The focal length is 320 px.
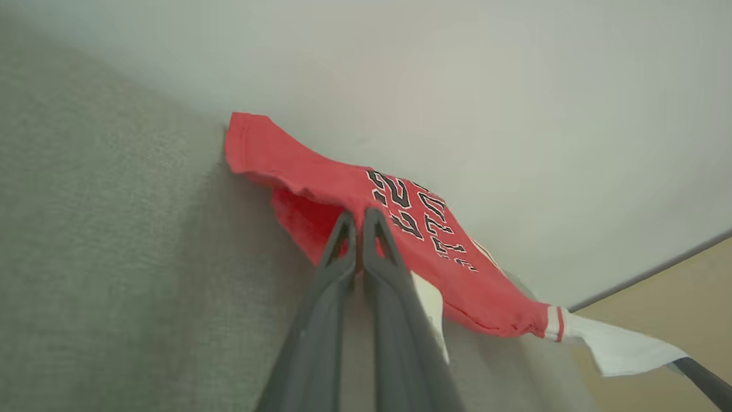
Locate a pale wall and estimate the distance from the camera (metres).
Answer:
(457, 61), 0.436 metres

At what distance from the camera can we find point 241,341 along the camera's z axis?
16.2 cm

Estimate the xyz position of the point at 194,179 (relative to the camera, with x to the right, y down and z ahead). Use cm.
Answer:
(-12.0, -1.9, 21.7)

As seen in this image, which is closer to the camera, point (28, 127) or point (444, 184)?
point (28, 127)

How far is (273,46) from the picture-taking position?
36.7 centimetres

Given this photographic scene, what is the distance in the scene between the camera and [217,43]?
1.147ft

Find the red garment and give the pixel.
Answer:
[328,178]

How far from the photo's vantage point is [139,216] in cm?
16.7

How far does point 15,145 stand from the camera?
5.60 inches

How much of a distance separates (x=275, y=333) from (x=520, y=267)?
871 mm

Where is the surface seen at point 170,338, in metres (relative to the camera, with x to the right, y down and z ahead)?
(-0.090, 0.061, 0.139)

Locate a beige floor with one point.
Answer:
[703, 288]

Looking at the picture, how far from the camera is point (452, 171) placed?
574mm

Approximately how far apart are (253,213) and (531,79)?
0.46 metres

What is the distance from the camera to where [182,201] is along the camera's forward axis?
19.5cm

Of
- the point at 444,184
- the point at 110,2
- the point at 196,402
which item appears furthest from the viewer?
the point at 444,184

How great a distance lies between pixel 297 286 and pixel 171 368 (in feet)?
0.31

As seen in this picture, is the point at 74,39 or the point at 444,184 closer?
the point at 74,39

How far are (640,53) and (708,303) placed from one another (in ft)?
2.77

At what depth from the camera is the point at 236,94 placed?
391 millimetres
